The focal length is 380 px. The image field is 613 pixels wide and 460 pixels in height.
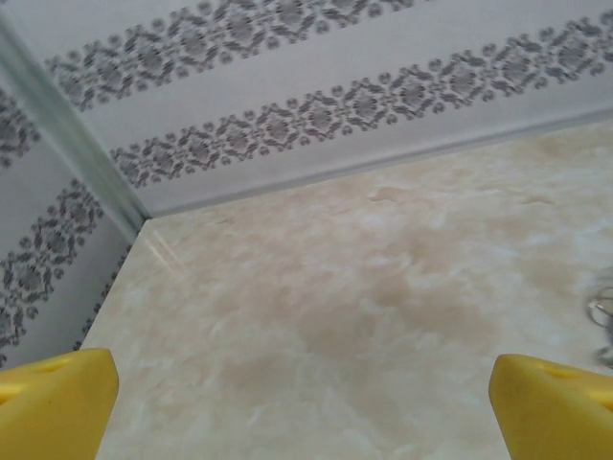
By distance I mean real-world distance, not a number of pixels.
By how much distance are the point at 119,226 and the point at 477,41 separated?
0.56m

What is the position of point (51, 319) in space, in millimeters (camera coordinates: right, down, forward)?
(-302, 105, 453)

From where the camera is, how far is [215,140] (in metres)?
0.53

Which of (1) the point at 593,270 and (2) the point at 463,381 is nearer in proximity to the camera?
(2) the point at 463,381

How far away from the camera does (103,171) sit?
559mm

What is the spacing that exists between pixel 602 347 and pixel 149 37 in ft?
1.76

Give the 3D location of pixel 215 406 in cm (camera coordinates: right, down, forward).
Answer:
(-7.3, 14.9, 32.3)

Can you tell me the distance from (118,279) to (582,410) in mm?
521

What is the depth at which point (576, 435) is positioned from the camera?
2.62 inches

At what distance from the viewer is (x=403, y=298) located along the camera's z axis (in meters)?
0.34

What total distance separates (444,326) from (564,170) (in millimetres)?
234

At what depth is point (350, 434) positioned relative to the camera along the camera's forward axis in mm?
275

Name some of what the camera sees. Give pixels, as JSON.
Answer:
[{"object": "keyring", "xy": [603, 317]}]

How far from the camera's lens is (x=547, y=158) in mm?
419

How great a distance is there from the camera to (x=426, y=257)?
14.59 inches

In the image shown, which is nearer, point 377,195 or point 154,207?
point 377,195

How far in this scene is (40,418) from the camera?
0.228 ft
